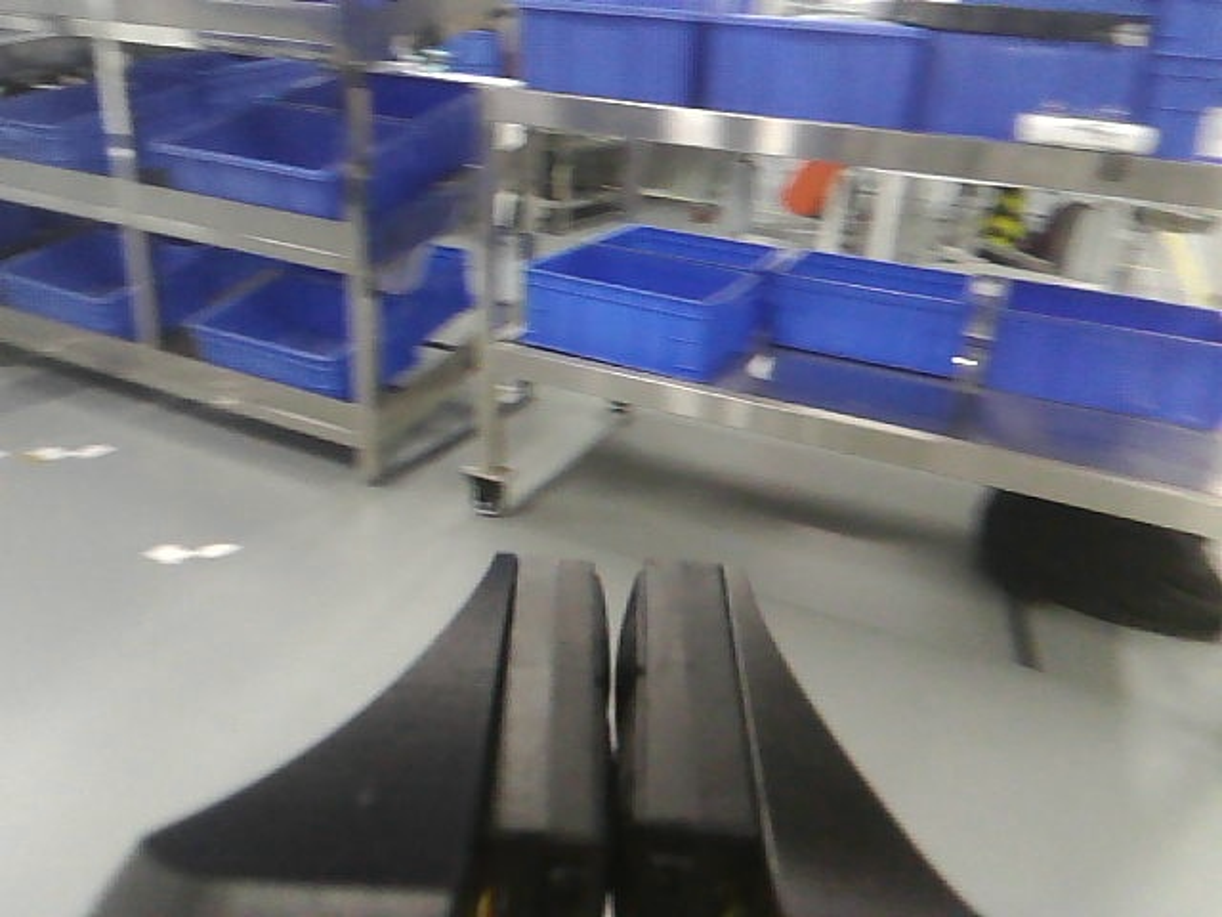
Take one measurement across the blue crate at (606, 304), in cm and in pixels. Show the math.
Physical span ≈ 49.1 cm
Edges: (528, 290), (752, 331)
Span in the image = √((752 - 528)² + (331 - 290)²) = 228 px
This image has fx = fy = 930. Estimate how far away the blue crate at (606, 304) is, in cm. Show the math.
Distance from the camera = focal length × physical span / span in the image = 930 × 49.1 / 228 = 200.3 cm
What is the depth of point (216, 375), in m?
2.246
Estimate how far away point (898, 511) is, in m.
2.101
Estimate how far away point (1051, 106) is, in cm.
156.5
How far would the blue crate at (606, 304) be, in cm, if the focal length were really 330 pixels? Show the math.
Distance from the camera = focal length × physical span / span in the image = 330 × 49.1 / 228 = 71.1 cm
